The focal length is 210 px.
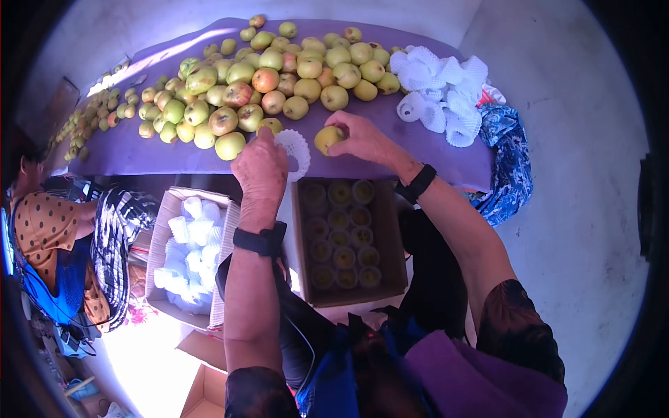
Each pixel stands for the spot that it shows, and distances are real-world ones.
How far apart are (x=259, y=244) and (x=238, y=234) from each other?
36mm

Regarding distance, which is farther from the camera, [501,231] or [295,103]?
[501,231]

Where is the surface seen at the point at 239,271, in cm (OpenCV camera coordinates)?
(-11.9, 8.6, 26.0)

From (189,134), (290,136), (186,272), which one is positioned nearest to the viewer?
(290,136)

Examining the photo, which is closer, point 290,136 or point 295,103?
point 290,136

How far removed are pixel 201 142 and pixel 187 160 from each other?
0.068m

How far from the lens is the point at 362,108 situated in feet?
1.623

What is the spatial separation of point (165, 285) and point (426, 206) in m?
0.733

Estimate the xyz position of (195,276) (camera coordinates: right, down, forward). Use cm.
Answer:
(-42.7, 22.5, 56.9)

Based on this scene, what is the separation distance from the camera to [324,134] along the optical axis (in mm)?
375

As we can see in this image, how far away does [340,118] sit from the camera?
35.4 cm

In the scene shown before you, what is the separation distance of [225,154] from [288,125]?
16.2 centimetres

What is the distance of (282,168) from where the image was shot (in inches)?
11.64

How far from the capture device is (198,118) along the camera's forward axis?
38.5cm

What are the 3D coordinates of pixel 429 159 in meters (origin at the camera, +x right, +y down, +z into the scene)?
(0.236, -0.110, 0.451)

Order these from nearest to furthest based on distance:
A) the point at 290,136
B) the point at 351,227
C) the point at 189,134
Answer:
the point at 290,136, the point at 189,134, the point at 351,227

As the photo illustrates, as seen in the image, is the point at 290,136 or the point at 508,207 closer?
the point at 290,136

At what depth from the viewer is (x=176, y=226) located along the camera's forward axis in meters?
0.580

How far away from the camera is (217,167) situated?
423mm

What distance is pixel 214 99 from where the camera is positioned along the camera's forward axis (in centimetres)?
39.4

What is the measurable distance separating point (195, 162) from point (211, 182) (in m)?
0.494

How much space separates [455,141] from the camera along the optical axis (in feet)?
1.529

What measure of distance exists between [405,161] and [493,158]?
40.8 centimetres
